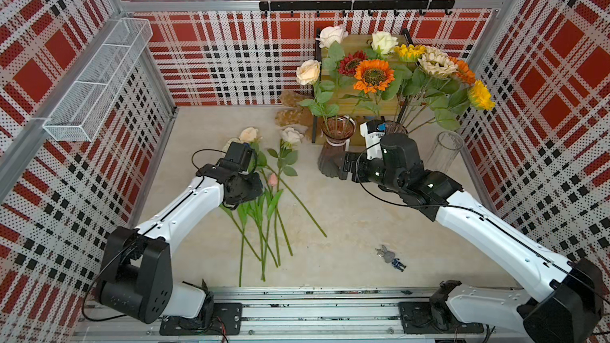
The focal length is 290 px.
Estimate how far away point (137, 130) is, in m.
1.052
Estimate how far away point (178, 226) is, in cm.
48.5
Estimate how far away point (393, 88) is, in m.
0.730
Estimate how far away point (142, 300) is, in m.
0.426
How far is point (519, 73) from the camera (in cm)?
88.9
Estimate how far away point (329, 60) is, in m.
0.827
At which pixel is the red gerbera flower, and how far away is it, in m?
(347, 64), 0.790 m
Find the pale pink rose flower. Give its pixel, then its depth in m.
(332, 37), 0.796 m
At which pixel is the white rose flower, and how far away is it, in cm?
(384, 42), 80.1 cm
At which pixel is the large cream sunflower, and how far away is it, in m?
(435, 60), 0.756 m
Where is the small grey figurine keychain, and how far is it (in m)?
(388, 256), 0.835 m
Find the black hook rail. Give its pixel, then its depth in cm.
(285, 5), 90.2 cm
